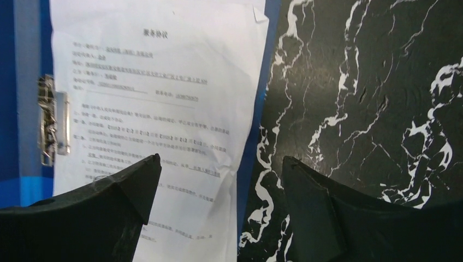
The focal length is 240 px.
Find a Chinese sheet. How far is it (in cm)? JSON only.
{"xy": [158, 59], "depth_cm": 23.7}
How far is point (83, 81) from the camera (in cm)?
24.8
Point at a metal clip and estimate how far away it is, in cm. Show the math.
Position in the image: (53, 103)
Edge pixels: (52, 77), (54, 162)
Apparent size = √((54 − 52)² + (162 − 77)²) = 85 px
Actual size ≈ 9.5 cm
Distance = focal length × actual size ÷ apparent size = 240 × 9.5 ÷ 85 = 26.8 cm
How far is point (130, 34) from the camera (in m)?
0.235
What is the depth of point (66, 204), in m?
0.072
